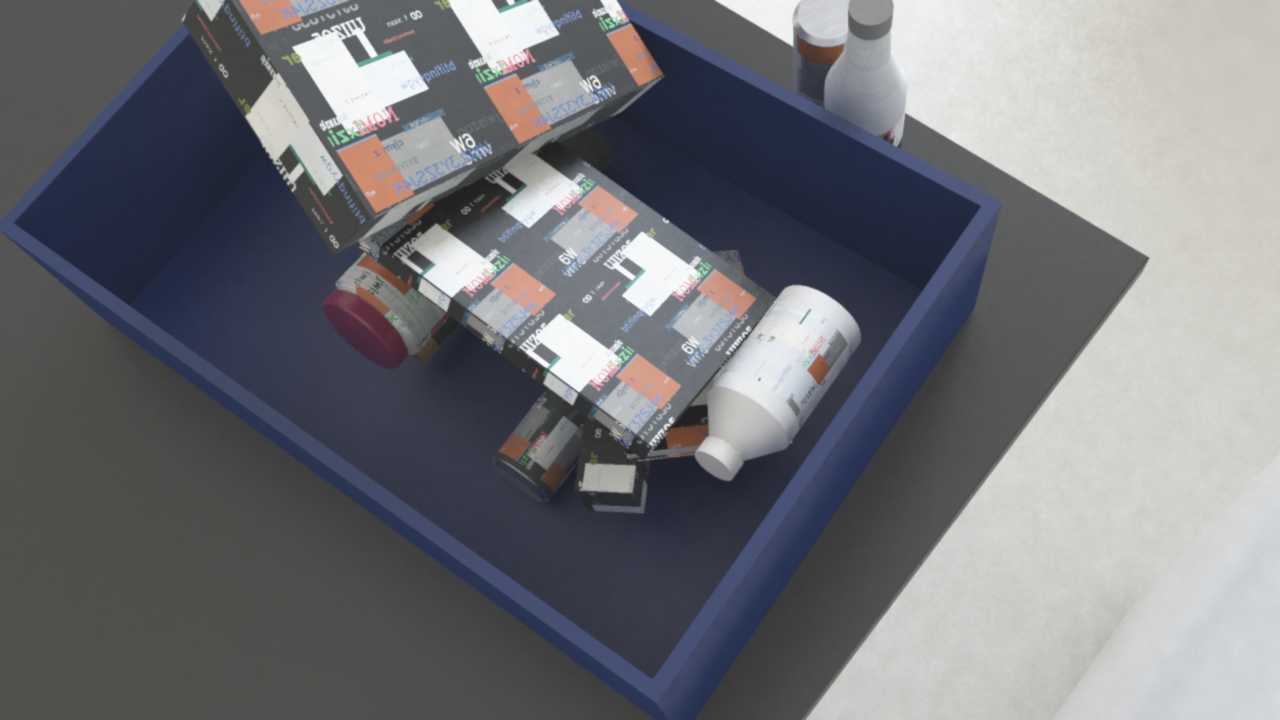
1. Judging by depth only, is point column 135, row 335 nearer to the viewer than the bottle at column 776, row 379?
Nope
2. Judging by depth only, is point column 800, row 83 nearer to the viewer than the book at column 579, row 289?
Nope
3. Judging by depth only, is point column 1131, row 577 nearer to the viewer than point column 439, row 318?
Nope
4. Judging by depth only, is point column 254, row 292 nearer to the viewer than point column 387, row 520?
Nope
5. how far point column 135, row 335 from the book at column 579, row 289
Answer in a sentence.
The vector from point column 135, row 335 to the book at column 579, row 289 has a length of 0.375 metres.
